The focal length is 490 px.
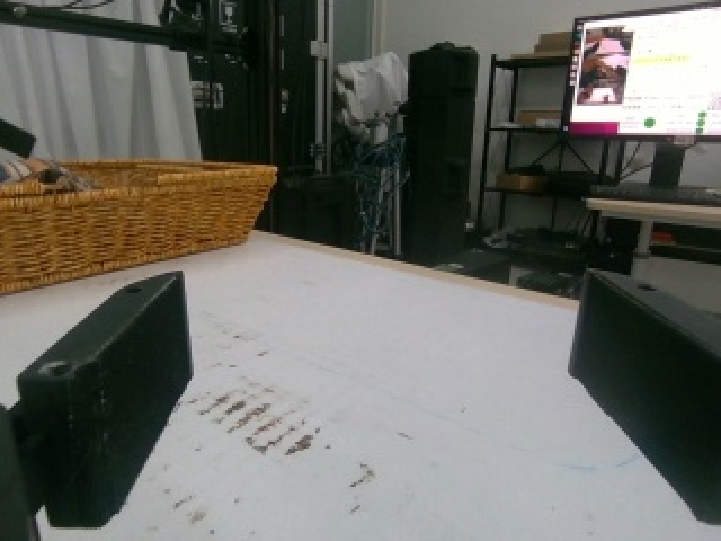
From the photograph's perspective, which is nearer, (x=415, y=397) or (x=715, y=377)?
(x=715, y=377)

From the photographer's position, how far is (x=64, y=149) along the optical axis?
1.677 meters

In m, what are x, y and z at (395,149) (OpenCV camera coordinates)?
(0.172, -0.607, 2.476)

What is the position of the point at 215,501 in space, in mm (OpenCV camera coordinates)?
(-55, 87, 181)

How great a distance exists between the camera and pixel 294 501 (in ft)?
0.603

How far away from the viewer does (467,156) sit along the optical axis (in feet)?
8.216

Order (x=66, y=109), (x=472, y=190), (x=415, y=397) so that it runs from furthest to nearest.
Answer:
(x=472, y=190), (x=66, y=109), (x=415, y=397)

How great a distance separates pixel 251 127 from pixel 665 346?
1472 millimetres

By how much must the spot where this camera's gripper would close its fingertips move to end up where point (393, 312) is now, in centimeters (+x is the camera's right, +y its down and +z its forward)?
(2.1, 2.6, 26.8)

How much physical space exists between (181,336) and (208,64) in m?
2.037

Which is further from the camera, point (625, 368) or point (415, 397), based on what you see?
point (415, 397)

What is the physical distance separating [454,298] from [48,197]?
0.335m

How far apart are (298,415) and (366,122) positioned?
8.325 ft

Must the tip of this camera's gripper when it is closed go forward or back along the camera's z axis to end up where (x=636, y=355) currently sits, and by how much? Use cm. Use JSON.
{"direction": "back", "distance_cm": 2.8}

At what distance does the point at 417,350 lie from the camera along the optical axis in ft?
1.029

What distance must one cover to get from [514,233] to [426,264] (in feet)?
2.828

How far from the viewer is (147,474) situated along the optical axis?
19.3cm

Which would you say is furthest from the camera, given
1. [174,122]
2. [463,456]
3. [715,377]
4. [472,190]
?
[472,190]

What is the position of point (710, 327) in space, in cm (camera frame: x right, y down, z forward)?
(5.3, 0.9, 7.6)

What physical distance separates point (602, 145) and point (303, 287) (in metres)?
2.843

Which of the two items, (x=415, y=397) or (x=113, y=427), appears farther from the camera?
(x=415, y=397)

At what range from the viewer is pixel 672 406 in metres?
0.076

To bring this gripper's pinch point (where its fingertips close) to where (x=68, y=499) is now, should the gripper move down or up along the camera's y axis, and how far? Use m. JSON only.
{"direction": "down", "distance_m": 0.025}

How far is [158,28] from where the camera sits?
3.945 ft

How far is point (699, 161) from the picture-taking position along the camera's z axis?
252.4cm

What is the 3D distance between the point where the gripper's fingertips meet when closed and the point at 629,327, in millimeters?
50

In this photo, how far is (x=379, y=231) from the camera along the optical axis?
2552 millimetres
